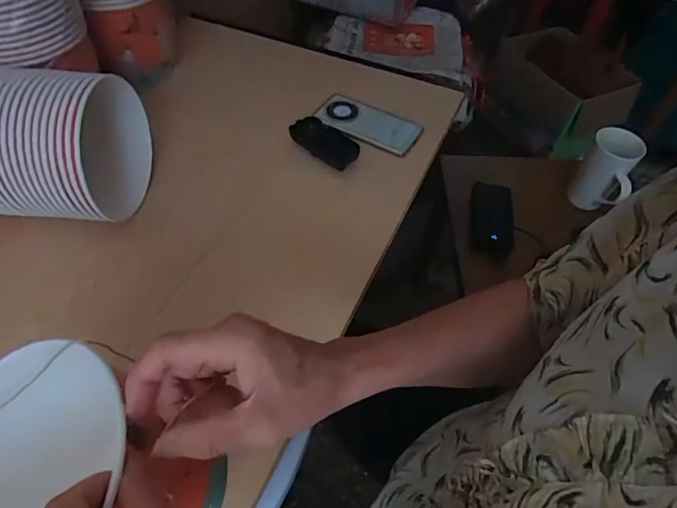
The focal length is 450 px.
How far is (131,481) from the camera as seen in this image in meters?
0.239

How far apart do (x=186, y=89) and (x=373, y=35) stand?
0.610m

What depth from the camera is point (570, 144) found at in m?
1.574

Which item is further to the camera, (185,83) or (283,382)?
(185,83)

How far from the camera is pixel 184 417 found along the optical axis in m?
0.285

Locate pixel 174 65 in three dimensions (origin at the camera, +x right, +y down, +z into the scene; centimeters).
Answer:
(-27.8, -32.0, 76.3)

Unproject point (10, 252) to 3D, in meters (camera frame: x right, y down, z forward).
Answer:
(-0.369, -0.002, 0.508)

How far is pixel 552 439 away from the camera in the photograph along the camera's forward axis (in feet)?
0.799

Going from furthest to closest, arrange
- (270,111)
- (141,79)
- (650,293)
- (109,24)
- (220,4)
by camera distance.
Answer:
(220,4), (270,111), (141,79), (109,24), (650,293)

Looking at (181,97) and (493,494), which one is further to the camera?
(181,97)

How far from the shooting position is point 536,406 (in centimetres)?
26.6

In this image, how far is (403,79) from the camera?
0.808 m

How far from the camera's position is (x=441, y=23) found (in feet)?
4.131

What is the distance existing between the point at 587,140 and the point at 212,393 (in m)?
1.674

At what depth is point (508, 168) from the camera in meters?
0.912

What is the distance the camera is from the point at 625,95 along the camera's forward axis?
4.914 ft

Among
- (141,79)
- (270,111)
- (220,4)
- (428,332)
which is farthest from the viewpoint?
(220,4)

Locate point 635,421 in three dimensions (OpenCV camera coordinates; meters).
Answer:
(0.138, 0.078, 0.206)

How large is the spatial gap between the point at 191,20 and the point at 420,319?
757mm

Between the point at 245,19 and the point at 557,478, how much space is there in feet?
4.668

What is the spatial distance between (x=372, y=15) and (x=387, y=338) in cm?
110.2

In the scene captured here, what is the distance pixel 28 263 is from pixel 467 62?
1179 mm

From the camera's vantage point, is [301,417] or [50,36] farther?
[50,36]
